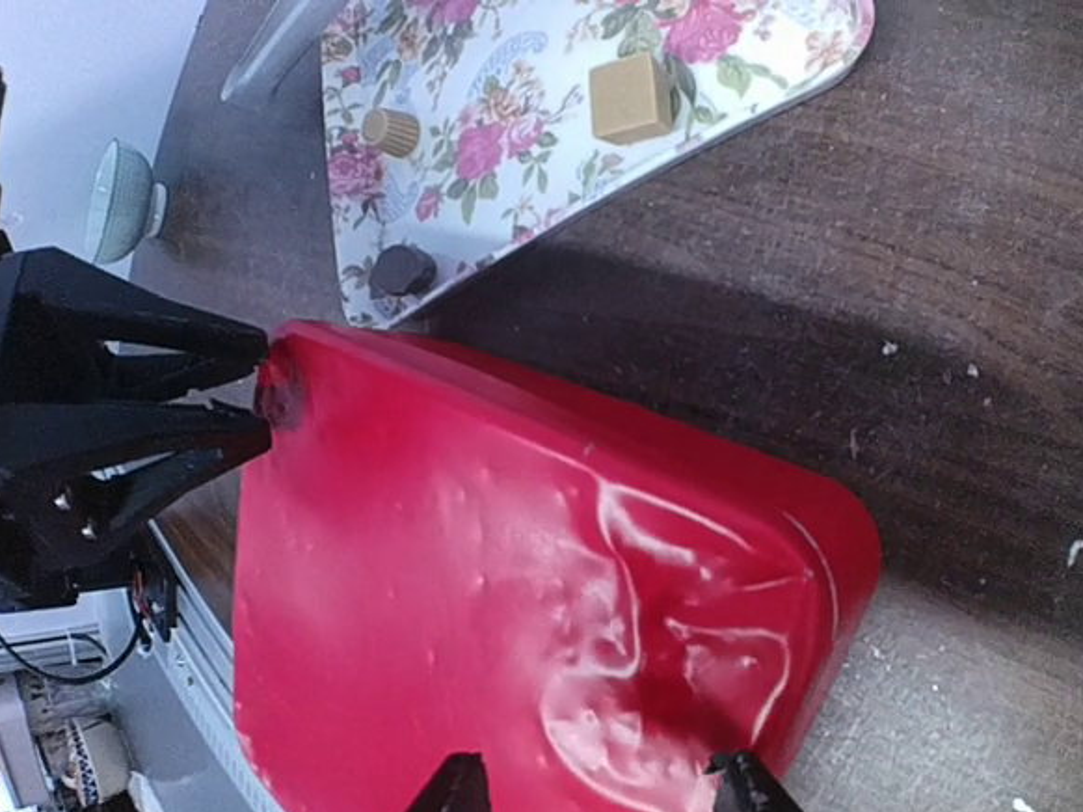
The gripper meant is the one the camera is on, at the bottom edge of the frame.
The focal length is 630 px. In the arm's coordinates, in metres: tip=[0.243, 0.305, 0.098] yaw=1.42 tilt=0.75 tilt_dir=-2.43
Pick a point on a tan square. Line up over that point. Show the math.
Tan square: at (628, 88)
Where the gripper would land: (647, 749)
Error right in the image ≈ -0.025 m
Error up in the image ≈ 0.155 m
Image right, in the arm's axes = (cos(yaw), sin(yaw)) = (cos(1.42), sin(1.42)) = (0.150, 0.989)
Image up, in the arm's axes = (-sin(yaw), cos(yaw)) = (-0.989, 0.150)
Move = error right × image right + error up × image up = -0.025 × (0.150, 0.989) + 0.155 × (-0.989, 0.150) = (-0.157, -0.001) m
New position = tip + move = (0.243, 0.305) + (-0.157, -0.001) = (0.086, 0.304) m
Length of the move = √((-0.157)² + (-0.001)²) = 0.157 m
Already lined up (within 0.02 m)? 0.157 ≥ 0.02, so no
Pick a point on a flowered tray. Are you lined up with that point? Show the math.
Flowered tray: at (492, 73)
Where the gripper would land: (647, 749)
Error right in the image ≈ -0.091 m
Error up in the image ≈ 0.199 m
Image right, in the arm's axes = (cos(yaw), sin(yaw)) = (cos(1.42), sin(1.42)) = (0.150, 0.989)
Image up, in the arm's axes = (-sin(yaw), cos(yaw)) = (-0.989, 0.150)
Move = error right × image right + error up × image up = -0.091 × (0.150, 0.989) + 0.199 × (-0.989, 0.150) = (-0.210, -0.060) m
New position = tip + move = (0.243, 0.305) + (-0.210, -0.060) = (0.033, 0.245) m
Length of the move = √((-0.210)² + (-0.060)²) = 0.218 m
Lined up (within 0.02 m)? 0.218 ≥ 0.02, so no
